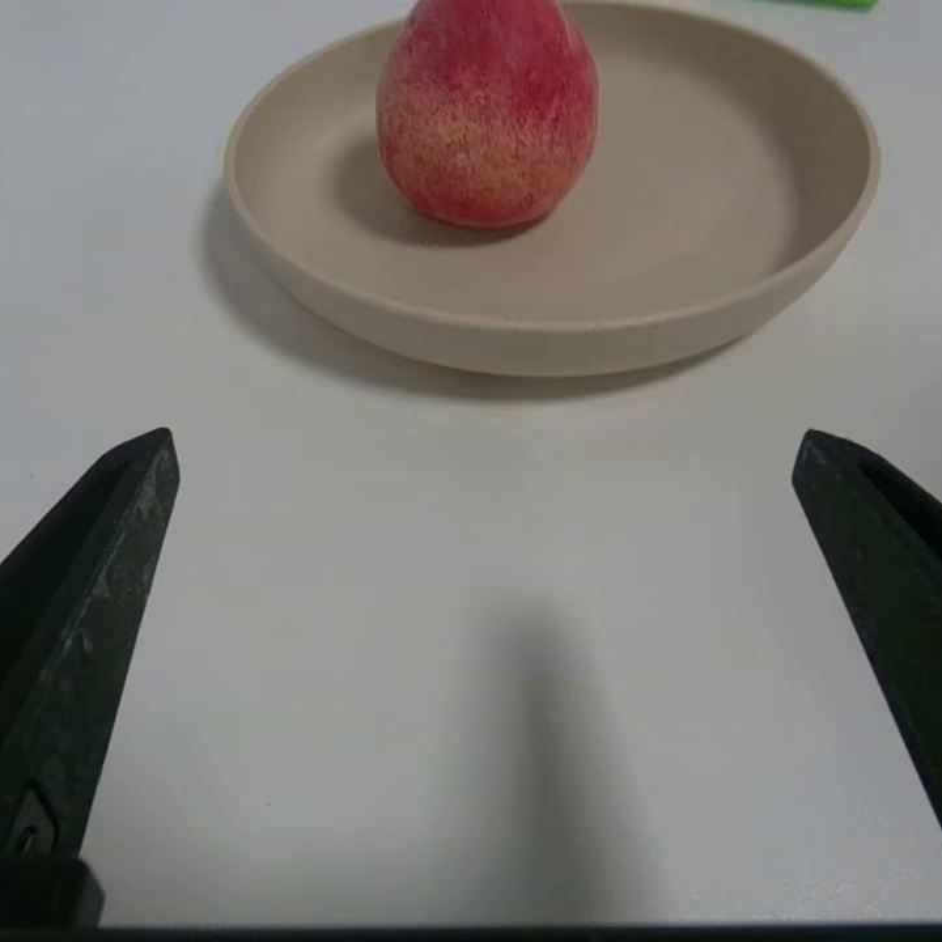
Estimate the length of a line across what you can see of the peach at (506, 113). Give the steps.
Physical span ≈ 6.7 cm
Edge pixels: (377, 113), (595, 113)
Span in the image = 595 − 377 = 218 px
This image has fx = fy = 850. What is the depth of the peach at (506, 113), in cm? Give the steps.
Depth = focal length × physical span ÷ span in the image = 850 × 6.7 ÷ 218 = 26.1 cm
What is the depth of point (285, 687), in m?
0.19
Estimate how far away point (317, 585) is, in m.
0.21
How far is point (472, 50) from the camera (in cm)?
24.1
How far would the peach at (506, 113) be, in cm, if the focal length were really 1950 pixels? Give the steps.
Depth = focal length × physical span ÷ span in the image = 1950 × 6.7 ÷ 218 = 59.9 cm
